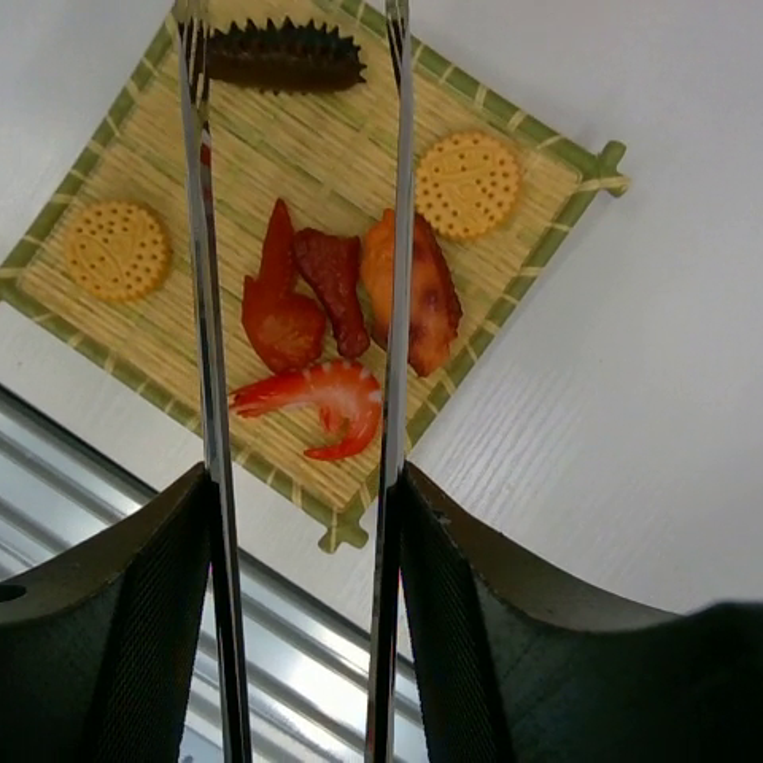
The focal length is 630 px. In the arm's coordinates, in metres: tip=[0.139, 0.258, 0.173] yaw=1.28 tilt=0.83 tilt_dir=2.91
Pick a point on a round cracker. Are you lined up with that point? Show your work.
Round cracker: at (468, 174)
Going straight down, the gripper lands at: (324, 415)
Error right in the image: about 0.063 m
Error up in the image: about 0.111 m
Image right, in the arm's axes = (cos(yaw), sin(yaw)) = (cos(1.28), sin(1.28)) = (0.287, 0.958)
Image up, in the arm's axes = (-sin(yaw), cos(yaw)) = (-0.958, 0.287)
Move = error right * image right + error up * image up = 0.063 * (0.287, 0.958) + 0.111 * (-0.958, 0.287) = (-0.088, 0.092) m
Goal = tip + move = (0.139, 0.258) + (-0.088, 0.092) = (0.051, 0.350) m
Length of the move = sqrt((-0.088)^2 + 0.092^2) = 0.127 m
Lined up (within 0.02 m)? 0.127 >= 0.02, so no
